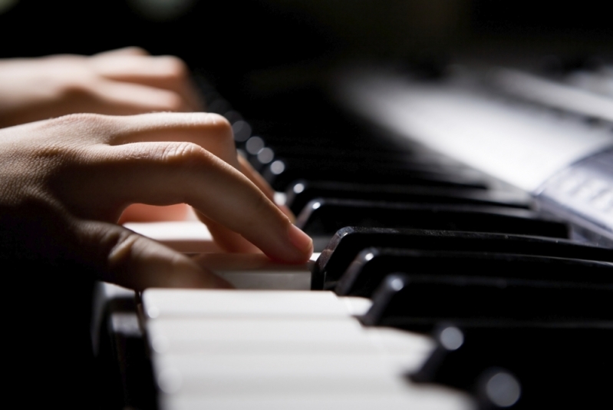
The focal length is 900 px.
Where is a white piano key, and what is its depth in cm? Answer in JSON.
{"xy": [254, 331], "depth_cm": 20.2}
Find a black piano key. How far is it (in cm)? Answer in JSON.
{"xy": [423, 217], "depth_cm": 29.1}
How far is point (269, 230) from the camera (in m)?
0.25
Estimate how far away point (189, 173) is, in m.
0.24
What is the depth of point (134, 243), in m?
0.23
